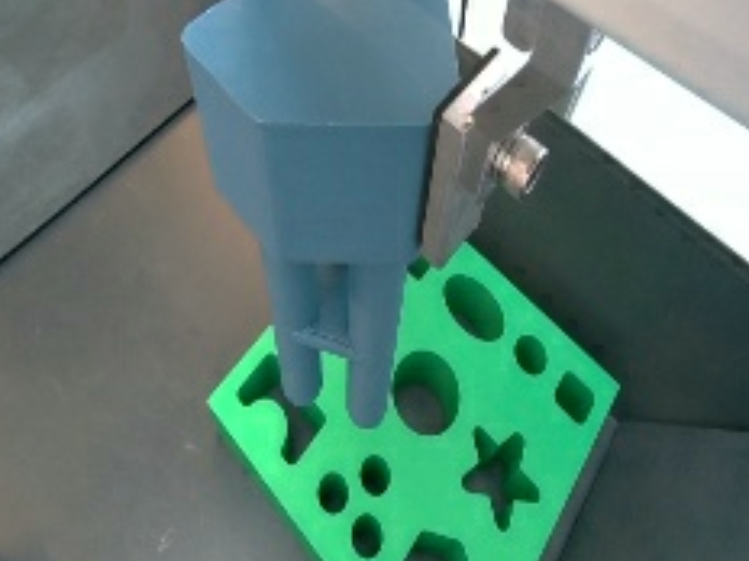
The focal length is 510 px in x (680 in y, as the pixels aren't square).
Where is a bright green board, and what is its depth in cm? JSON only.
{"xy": [521, 411], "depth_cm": 38.8}
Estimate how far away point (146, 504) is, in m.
0.395
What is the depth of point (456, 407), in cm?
39.6
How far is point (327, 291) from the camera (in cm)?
20.8
